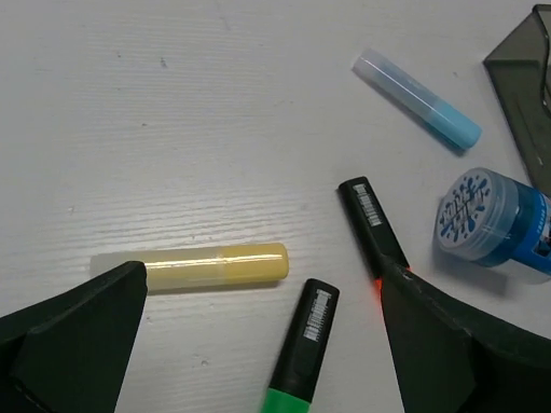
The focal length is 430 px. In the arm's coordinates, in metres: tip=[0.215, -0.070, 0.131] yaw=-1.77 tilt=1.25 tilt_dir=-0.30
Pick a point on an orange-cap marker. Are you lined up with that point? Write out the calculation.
Orange-cap marker: at (371, 225)
Where the gripper would land, going straight down: (212, 316)
Gap right in the image ~ 0.103 m
Gap up in the image ~ 0.064 m
Image right, in the arm's axes = (cos(yaw), sin(yaw)) = (cos(-1.77), sin(-1.77)) = (-0.198, -0.980)
Image up, in the arm's axes = (-sin(yaw), cos(yaw)) = (0.980, -0.198)
Move = gap right * image right + gap up * image up = 0.103 * (-0.198, -0.980) + 0.064 * (0.980, -0.198) = (0.042, -0.114) m
New position = tip + move = (0.215, -0.070) + (0.042, -0.114) = (0.257, -0.184) m
Length of the move = sqrt(0.042**2 + (-0.114)**2) = 0.121 m
Lined up (within 0.02 m)? 0.121 >= 0.02, so no
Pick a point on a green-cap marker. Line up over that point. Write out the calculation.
Green-cap marker: at (299, 365)
Where the gripper would land, going straight down: (212, 316)
Gap right in the image ~ 0.051 m
Gap up in the image ~ -0.029 m
Image right, in the arm's axes = (cos(yaw), sin(yaw)) = (cos(-1.77), sin(-1.77)) = (-0.198, -0.980)
Image up, in the arm's axes = (-sin(yaw), cos(yaw)) = (0.980, -0.198)
Move = gap right * image right + gap up * image up = 0.051 * (-0.198, -0.980) + (-0.029) * (0.980, -0.198) = (-0.039, -0.044) m
New position = tip + move = (0.215, -0.070) + (-0.039, -0.044) = (0.176, -0.114) m
Length of the move = sqrt((-0.039)**2 + (-0.044)**2) = 0.059 m
Lined up to begin with (within 0.02 m)? 0.059 >= 0.02, so no
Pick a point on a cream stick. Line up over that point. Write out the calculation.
Cream stick: at (204, 266)
Where the gripper would land, going straight down: (212, 316)
Gap right in the image ~ -0.009 m
Gap up in the image ~ 0.027 m
Image right, in the arm's axes = (cos(yaw), sin(yaw)) = (cos(-1.77), sin(-1.77)) = (-0.198, -0.980)
Image up, in the arm's axes = (-sin(yaw), cos(yaw)) = (0.980, -0.198)
Move = gap right * image right + gap up * image up = -0.009 * (-0.198, -0.980) + 0.027 * (0.980, -0.198) = (0.028, 0.003) m
New position = tip + move = (0.215, -0.070) + (0.028, 0.003) = (0.243, -0.067) m
Length of the move = sqrt(0.028**2 + 0.003**2) = 0.028 m
Lined up to begin with (within 0.02 m)? 0.028 >= 0.02, so no
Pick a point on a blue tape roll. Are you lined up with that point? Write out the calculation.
Blue tape roll: at (505, 224)
Where the gripper would land, going straight down: (212, 316)
Gap right in the image ~ 0.173 m
Gap up in the image ~ 0.055 m
Image right, in the arm's axes = (cos(yaw), sin(yaw)) = (cos(-1.77), sin(-1.77)) = (-0.198, -0.980)
Image up, in the arm's axes = (-sin(yaw), cos(yaw)) = (0.980, -0.198)
Move = gap right * image right + gap up * image up = 0.173 * (-0.198, -0.980) + 0.055 * (0.980, -0.198) = (0.020, -0.180) m
New position = tip + move = (0.215, -0.070) + (0.020, -0.180) = (0.235, -0.250) m
Length of the move = sqrt(0.020**2 + (-0.180)**2) = 0.181 m
Lined up (within 0.02 m)? 0.181 >= 0.02, so no
